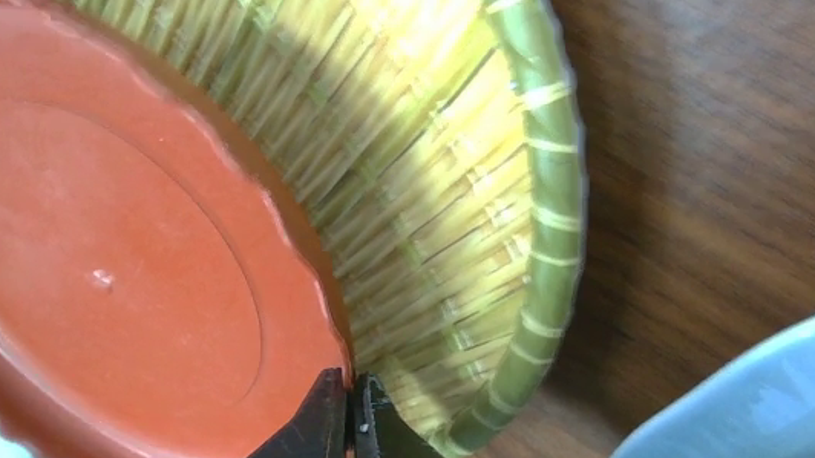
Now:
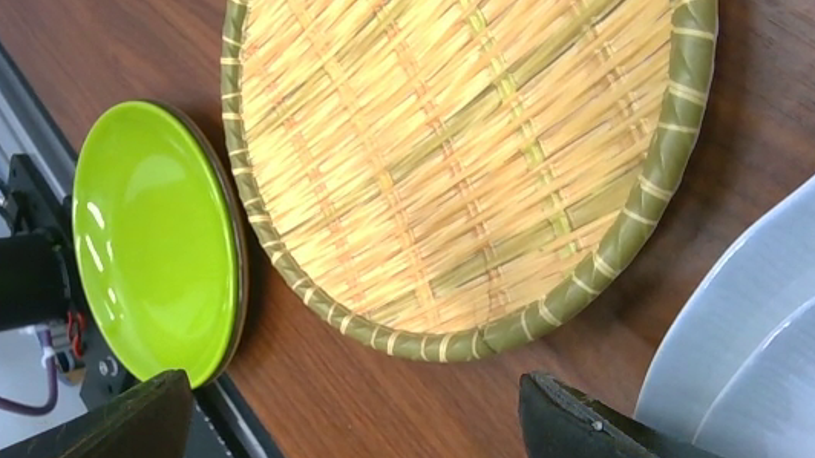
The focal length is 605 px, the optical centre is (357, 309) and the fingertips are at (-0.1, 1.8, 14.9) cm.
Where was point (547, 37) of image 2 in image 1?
[395, 118]
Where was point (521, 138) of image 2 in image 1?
[394, 234]
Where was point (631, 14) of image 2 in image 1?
[478, 103]
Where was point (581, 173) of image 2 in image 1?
[463, 285]
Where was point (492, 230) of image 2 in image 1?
[389, 335]
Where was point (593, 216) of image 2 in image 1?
[484, 338]
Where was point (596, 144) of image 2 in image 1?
[472, 254]
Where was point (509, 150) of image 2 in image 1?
[385, 244]
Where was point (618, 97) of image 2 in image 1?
[483, 202]
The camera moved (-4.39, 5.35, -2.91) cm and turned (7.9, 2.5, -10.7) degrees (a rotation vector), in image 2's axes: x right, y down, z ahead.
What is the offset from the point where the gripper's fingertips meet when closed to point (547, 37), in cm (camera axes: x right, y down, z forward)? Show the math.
Same point in image 1: (395, 118)
Lens distortion: small
Corrected for the turn = (395, 118) rotated by (-7.9, -2.5, 10.7) degrees = (394, 214)
Parallax in y = 214 - 37 = 177 px
Pixels from centre = 214 - 309 = -95 px
Depth = (focal length · move down - pixels from centre · move ahead) / parallax = (605 · 5.35 - (-95) · (-2.91)) / 177 = (3236.75 - 276.45) / 177 = 2960.3 / 177 = 16.7 cm
Right of the camera = (x - centre x) · depth / focal length = (547 - 357) · 16.7 / 605 = 5.2 cm
Down from the camera = (y - centre y) · depth / focal length = (37 - 309) · 16.7 / 605 = -7.5 cm
Offset = (right, down, depth) - fingertips = (5.2, -7.5, 16.7) - (-0.1, 1.8, 14.9) = (5.3, -9.3, 1.8) cm
Between the fingers? no
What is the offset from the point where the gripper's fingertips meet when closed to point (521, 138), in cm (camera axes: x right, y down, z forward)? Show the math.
Same point in image 1: (394, 234)
Lens distortion: small
Corrected for the turn = (394, 234) rotated by (-7.9, -2.5, 10.7) degrees = (373, 323)
Parallax in y = 323 - 138 = 185 px
Pixels from centre = 323 - 309 = 14 px
Depth = (focal length · move down - pixels from centre · move ahead) / parallax = (605 · 5.35 - 14 · (-2.91)) / 185 = (3236.75 - (-40.74)) / 185 = 3277.49 / 185 = 17.7 cm
Right of the camera = (x - centre x) · depth / focal length = (521 - 357) · 17.7 / 605 = 4.8 cm
Down from the camera = (y - centre y) · depth / focal length = (138 - 309) · 17.7 / 605 = -5.0 cm
Offset = (right, down, depth) - fingertips = (4.8, -5.0, 17.7) - (-0.1, 1.8, 14.9) = (4.9, -6.8, 2.8) cm
Between the fingers? no
